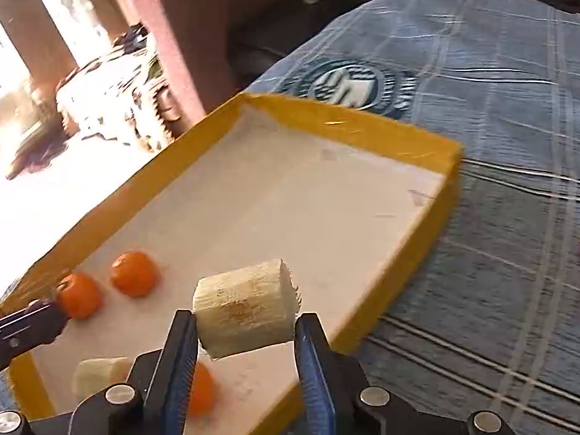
Operator: A vertical line starts at the photo's centre and slides sideways. To cross the orange near column 135, row 275 before reaching a side edge, which way should it slide, left or right?
Robot: Left
Operator: If the orange near column 135, row 275 were nudged toward the picture's centre line, which way would it travel, right or left?
Robot: Right
